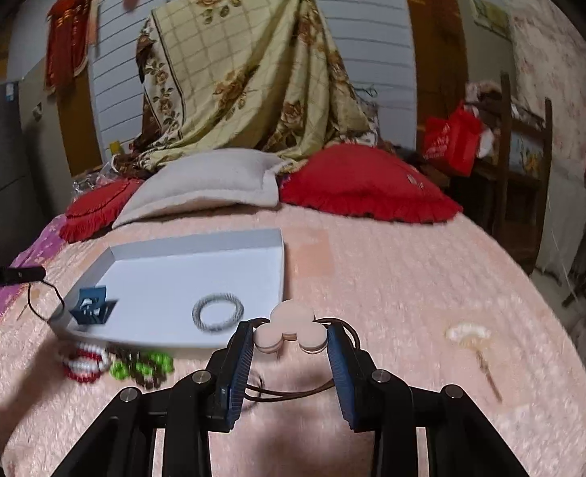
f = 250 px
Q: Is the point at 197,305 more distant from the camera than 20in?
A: No
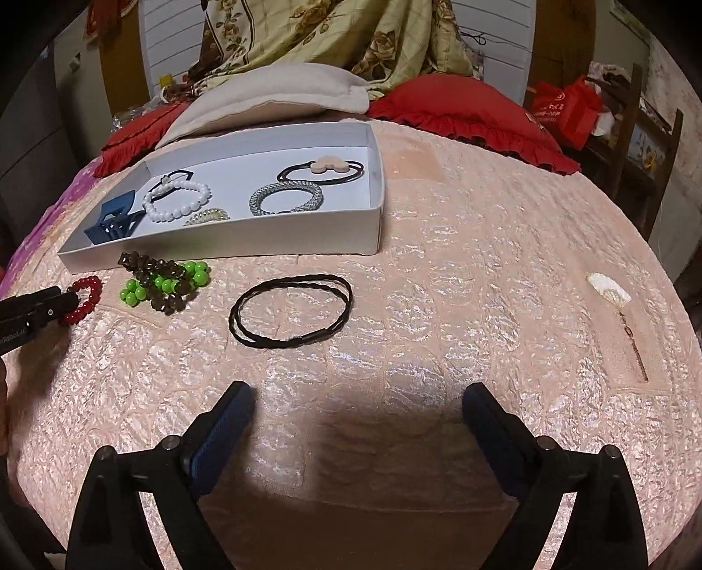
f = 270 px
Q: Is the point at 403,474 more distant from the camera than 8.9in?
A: No
